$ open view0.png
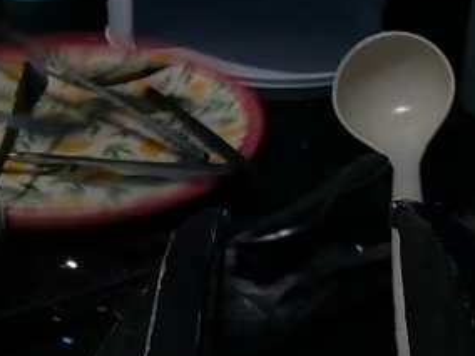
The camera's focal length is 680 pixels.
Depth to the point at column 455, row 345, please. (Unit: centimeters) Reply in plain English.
About 8.2 cm from the camera.
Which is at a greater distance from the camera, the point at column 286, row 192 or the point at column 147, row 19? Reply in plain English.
It would be the point at column 147, row 19.
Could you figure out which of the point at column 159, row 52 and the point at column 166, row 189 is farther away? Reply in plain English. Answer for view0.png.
Probably the point at column 159, row 52.
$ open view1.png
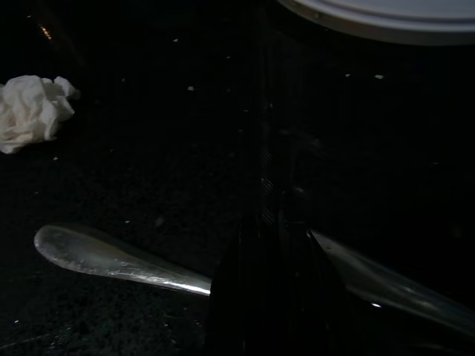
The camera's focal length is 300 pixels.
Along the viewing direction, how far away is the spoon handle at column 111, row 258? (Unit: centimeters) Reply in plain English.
It's about 11.9 cm away.
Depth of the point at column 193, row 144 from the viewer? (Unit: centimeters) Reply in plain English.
Roughly 14.7 cm from the viewpoint.
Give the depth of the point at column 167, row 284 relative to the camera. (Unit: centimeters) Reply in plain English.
Somewhere near 11.4 cm.
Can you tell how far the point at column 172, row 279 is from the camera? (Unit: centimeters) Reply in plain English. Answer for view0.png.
Maybe 8.9 cm.
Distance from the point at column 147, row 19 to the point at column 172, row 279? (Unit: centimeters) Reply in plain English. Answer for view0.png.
They're about 41.7 cm apart.
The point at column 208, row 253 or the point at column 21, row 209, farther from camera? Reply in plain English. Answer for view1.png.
The point at column 21, row 209 is farther.
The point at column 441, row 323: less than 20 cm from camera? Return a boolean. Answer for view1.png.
True
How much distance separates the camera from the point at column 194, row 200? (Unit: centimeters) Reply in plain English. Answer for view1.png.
That's 12.8 cm.
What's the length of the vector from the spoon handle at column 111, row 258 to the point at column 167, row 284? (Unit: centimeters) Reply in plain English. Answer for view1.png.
It's about 2.6 cm.
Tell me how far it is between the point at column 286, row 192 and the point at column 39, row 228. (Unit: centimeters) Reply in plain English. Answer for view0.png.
Somewhere around 12.2 cm.
